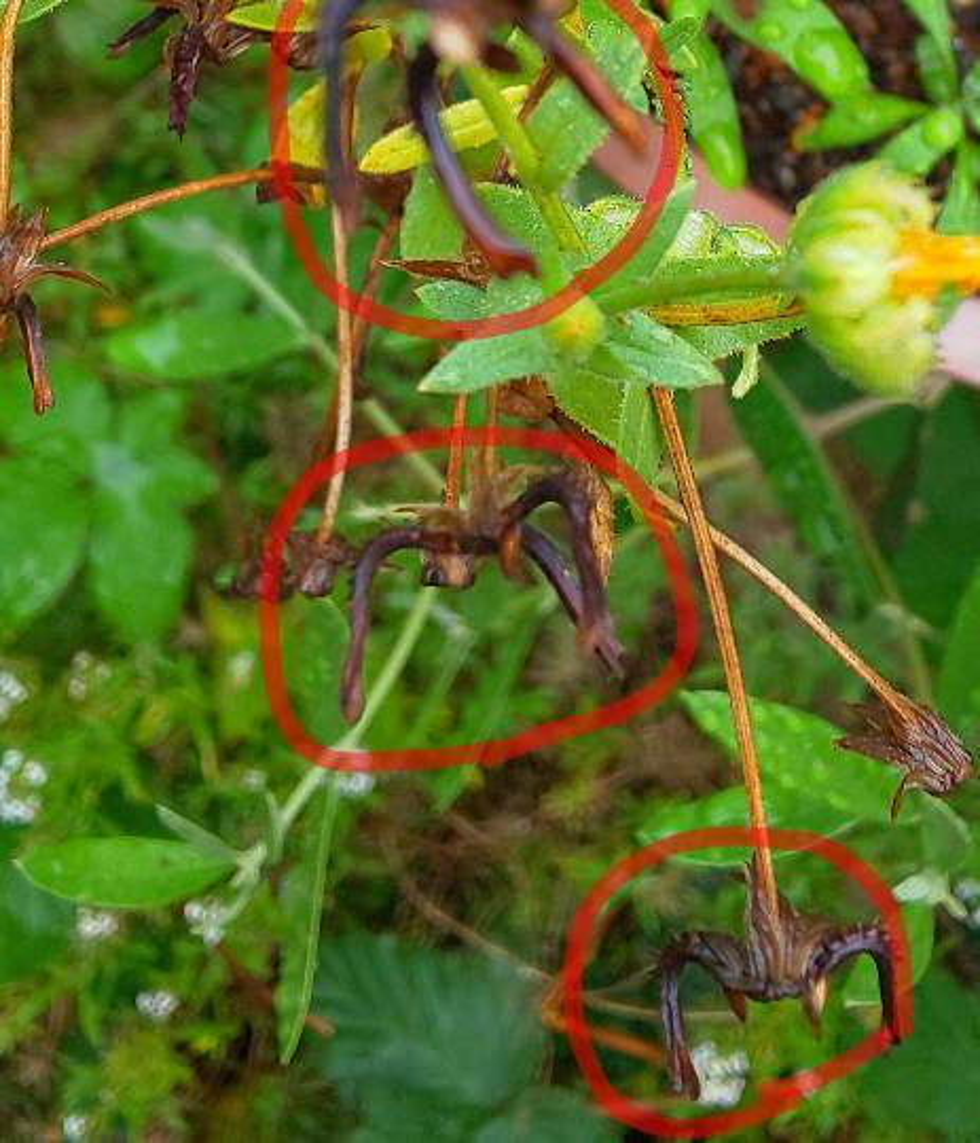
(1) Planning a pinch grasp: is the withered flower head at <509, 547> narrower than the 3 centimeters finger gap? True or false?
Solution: true
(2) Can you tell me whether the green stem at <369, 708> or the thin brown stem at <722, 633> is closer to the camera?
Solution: the thin brown stem
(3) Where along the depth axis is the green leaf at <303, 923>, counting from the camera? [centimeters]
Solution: 22.6 centimeters
